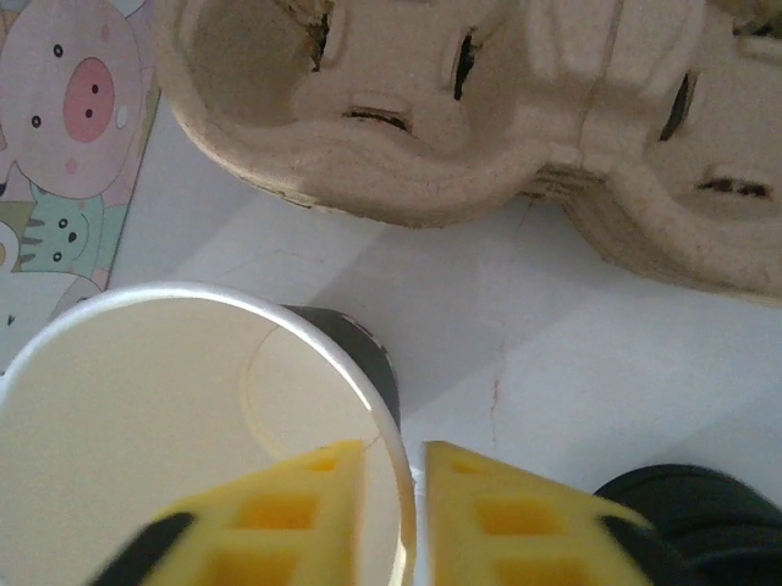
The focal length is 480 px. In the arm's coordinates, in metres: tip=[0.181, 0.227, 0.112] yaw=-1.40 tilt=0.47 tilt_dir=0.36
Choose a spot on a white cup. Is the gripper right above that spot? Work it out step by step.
White cup: pixel (164, 391)
Spot straight below the gripper: (395, 464)
Offset right in the picture ≈ -0.069 m
Offset up in the picture ≈ 0.005 m
Picture right, in the arm's axes = (cos(yaw), sin(yaw)) = (cos(-1.40), sin(-1.40)) = (0.170, -0.985)
Picture up, in the arm's axes = (-sin(yaw), cos(yaw)) = (0.985, 0.170)
Move = offset right × picture right + offset up × picture up = -0.069 × (0.170, -0.985) + 0.005 × (0.985, 0.170) = (-0.007, 0.069) m
Goal = tip + move = (0.181, 0.227) + (-0.007, 0.069) = (0.174, 0.296) m
Length of the move = √((-0.007)² + 0.069²) = 0.069 m
Lined up (within 0.02 m)? 0.069 ≥ 0.02, so no
